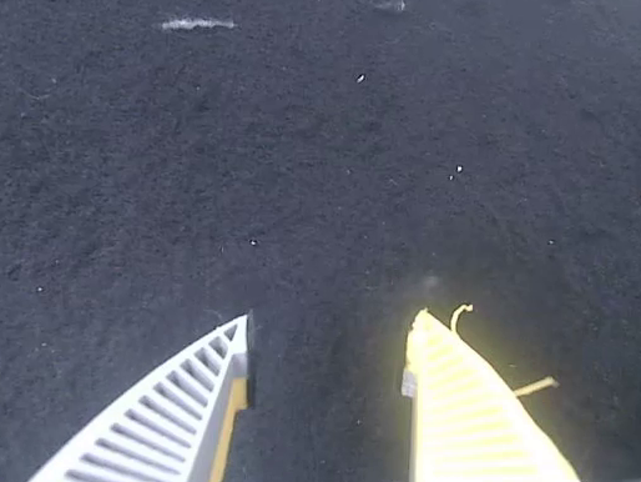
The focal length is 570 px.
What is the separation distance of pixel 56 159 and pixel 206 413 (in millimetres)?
153

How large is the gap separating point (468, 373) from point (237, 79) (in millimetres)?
187

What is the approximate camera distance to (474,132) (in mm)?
248

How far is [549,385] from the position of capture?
0.190m

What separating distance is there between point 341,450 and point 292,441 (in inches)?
0.59

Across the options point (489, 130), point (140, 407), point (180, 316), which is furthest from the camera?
point (489, 130)

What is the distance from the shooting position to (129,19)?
25.8 centimetres

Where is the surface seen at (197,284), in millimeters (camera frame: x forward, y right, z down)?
(193, -42, 15)

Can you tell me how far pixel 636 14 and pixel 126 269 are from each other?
291mm

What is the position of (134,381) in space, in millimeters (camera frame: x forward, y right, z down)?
(172, -57, 43)

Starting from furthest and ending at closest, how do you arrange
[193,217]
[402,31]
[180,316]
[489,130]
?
[402,31], [489,130], [193,217], [180,316]

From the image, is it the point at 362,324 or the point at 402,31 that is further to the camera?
the point at 402,31

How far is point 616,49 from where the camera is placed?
0.949ft

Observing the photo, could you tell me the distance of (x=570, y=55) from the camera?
0.283m

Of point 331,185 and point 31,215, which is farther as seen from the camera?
point 331,185

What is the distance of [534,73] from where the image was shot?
0.274 metres

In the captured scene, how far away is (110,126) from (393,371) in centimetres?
14.3

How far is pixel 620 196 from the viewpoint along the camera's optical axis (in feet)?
0.780

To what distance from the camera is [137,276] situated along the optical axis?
19.1 centimetres

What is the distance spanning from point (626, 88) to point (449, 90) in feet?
0.289

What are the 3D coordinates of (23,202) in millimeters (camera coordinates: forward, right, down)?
(200, -105, -13)

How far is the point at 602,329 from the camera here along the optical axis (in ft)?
0.668

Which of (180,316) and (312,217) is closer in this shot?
(180,316)
